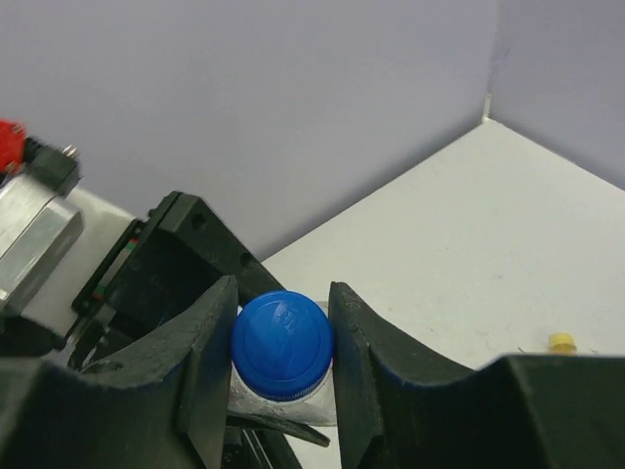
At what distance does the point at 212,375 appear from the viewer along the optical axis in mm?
96

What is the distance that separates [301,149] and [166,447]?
660mm

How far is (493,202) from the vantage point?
791 mm

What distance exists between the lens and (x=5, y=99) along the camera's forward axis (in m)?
0.43

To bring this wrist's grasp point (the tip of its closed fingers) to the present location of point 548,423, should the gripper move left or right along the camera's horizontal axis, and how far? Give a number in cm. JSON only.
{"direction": "right", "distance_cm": 2.8}

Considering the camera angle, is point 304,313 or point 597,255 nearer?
point 304,313

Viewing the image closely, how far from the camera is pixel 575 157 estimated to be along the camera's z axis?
2.643ft

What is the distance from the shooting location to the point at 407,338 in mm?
93

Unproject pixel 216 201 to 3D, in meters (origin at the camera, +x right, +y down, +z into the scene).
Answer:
(-0.153, -0.052, 0.665)

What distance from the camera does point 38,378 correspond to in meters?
0.04

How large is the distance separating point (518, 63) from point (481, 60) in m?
0.06

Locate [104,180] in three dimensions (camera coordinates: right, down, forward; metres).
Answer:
(-0.273, -0.071, 0.542)

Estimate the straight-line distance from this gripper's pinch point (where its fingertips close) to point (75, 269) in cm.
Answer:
9.2

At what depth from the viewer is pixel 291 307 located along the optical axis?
0.394ft

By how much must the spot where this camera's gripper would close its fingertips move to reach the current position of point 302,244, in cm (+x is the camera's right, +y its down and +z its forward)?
(-1.0, 0.2, 66.5)

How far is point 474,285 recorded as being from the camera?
0.70 m

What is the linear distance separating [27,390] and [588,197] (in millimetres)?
888

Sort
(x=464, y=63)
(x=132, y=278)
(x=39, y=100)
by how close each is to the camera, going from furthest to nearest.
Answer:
(x=464, y=63) → (x=39, y=100) → (x=132, y=278)

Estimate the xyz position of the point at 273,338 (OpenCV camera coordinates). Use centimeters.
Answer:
(-1.1, 2.8, 11.6)

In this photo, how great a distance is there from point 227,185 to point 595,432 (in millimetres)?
650

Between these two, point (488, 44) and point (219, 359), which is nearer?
point (219, 359)

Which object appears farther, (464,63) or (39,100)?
(464,63)

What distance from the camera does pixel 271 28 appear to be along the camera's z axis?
548 mm

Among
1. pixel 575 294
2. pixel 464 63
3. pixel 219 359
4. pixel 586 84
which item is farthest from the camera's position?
pixel 464 63

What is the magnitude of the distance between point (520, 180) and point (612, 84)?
0.671 ft

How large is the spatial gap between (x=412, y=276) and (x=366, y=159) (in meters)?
0.23

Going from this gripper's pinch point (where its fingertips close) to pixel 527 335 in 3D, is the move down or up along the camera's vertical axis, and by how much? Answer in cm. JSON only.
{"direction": "down", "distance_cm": 12.9}
